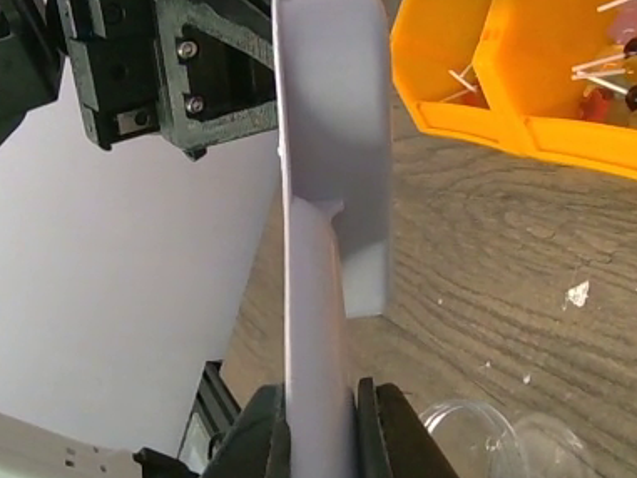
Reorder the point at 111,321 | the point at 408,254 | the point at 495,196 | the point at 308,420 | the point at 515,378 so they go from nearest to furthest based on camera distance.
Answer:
the point at 308,420 → the point at 515,378 → the point at 495,196 → the point at 408,254 → the point at 111,321

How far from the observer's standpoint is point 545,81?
363mm

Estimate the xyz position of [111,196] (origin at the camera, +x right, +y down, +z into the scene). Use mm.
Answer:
(-255, -53, 799)

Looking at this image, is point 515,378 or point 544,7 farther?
point 515,378

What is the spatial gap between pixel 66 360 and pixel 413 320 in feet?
1.692

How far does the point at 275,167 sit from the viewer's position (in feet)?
2.853

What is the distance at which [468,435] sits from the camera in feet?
1.372

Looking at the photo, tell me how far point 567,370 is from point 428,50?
0.243 m

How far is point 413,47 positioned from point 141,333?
0.553 meters

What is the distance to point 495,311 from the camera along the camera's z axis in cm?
42.1

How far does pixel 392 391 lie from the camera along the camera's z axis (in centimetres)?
8.9

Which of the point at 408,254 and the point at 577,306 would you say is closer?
the point at 577,306

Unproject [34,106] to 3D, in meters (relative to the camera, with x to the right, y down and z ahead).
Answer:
(-0.140, -0.065, 0.315)

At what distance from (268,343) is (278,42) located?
619mm

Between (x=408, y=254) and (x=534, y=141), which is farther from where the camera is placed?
(x=408, y=254)

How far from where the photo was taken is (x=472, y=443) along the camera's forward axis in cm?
41.5

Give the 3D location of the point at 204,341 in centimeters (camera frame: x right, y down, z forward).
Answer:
(-15.2, 13.6, 88.8)

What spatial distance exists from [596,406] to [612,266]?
73 millimetres

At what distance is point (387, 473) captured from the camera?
0.068 metres

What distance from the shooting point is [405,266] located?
52.2cm

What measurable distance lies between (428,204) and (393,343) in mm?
111

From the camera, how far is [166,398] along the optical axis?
889 millimetres

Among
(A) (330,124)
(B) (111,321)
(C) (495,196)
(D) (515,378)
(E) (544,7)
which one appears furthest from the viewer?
(B) (111,321)
